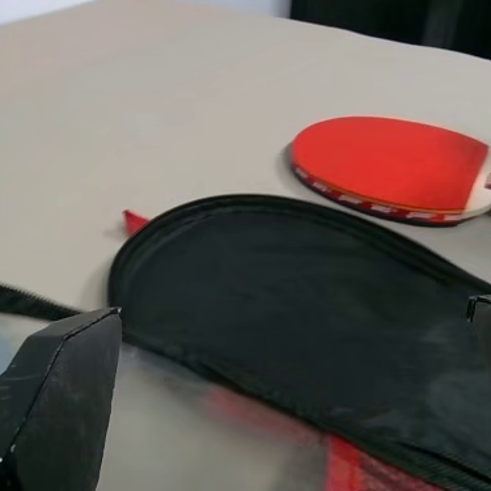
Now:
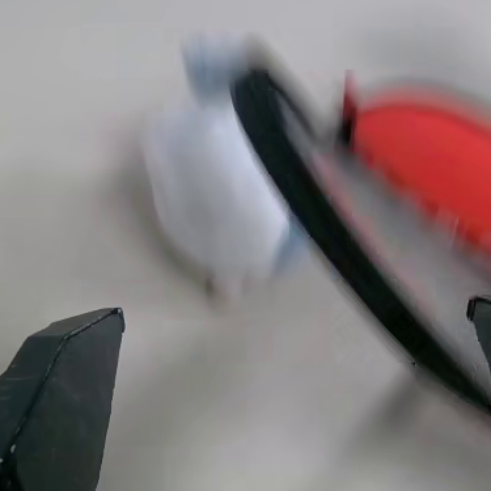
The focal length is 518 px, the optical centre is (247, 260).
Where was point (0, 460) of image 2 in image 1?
on the gripper
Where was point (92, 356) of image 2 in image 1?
on the gripper
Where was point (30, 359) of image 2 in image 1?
on the gripper
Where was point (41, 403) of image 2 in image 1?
on the gripper
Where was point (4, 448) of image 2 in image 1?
on the gripper
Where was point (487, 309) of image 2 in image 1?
on the gripper
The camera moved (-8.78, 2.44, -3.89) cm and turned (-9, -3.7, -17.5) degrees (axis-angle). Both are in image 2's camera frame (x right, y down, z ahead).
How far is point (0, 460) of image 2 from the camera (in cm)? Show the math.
Match in image 1: it moves with the camera, so can't triangulate
Depth by eye ~ 5.8 cm
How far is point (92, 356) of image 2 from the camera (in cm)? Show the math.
Match in image 1: it moves with the camera, so can't triangulate
Depth by eye ~ 8.7 cm
